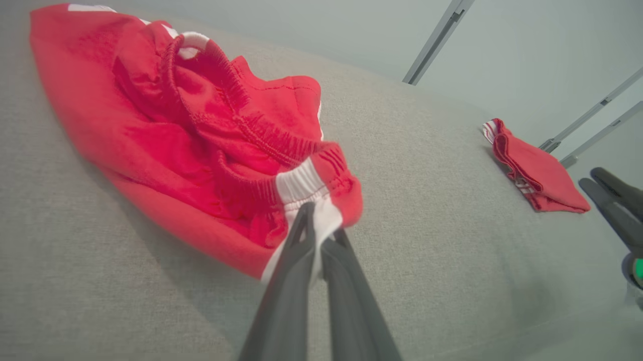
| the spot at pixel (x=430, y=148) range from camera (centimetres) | 34.2 |
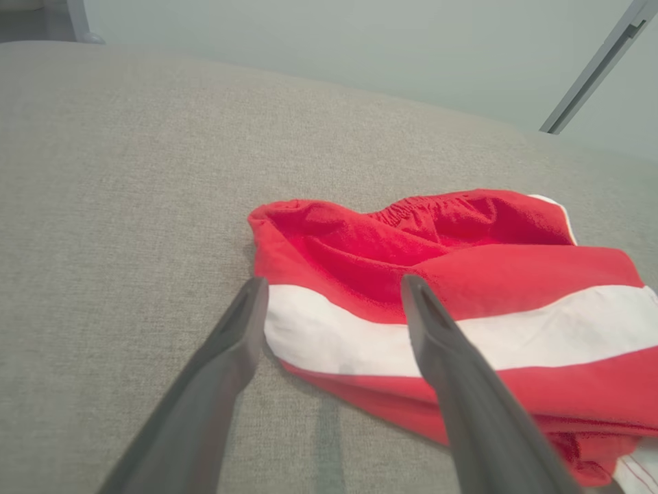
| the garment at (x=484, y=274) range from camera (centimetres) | 17.6 |
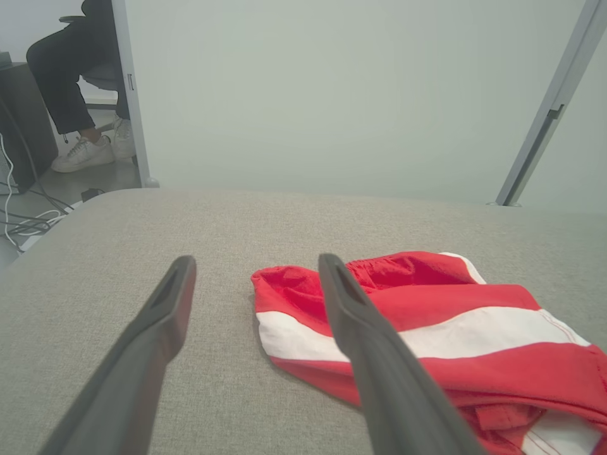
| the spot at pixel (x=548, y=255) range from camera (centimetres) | 43.4 |
